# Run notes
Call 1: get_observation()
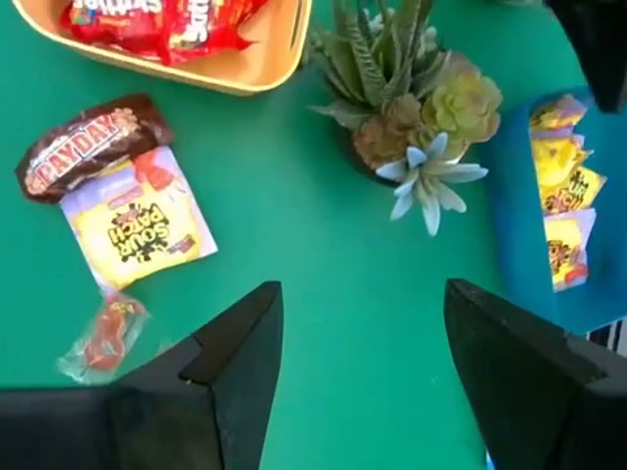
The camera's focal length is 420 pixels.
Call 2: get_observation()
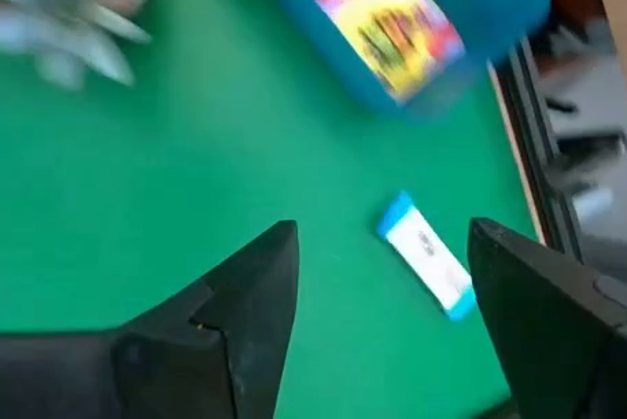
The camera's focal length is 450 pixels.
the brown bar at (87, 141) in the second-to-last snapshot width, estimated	3.4 cm.
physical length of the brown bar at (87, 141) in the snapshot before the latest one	9.6 cm.
